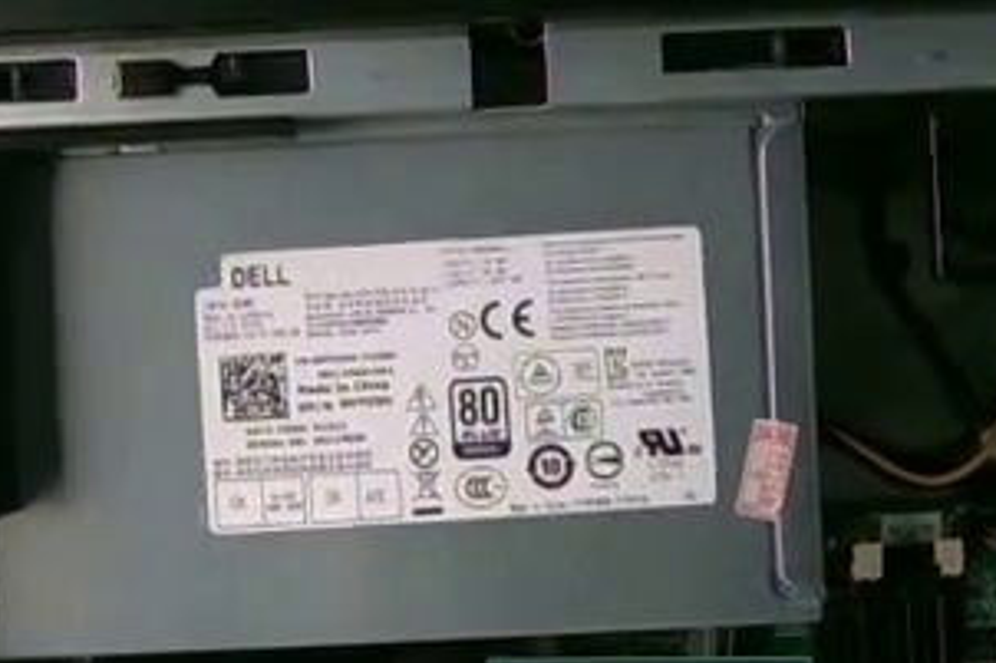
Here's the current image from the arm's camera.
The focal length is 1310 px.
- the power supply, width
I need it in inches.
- ~3.0 inches
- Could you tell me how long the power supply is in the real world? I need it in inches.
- ~4.5 inches
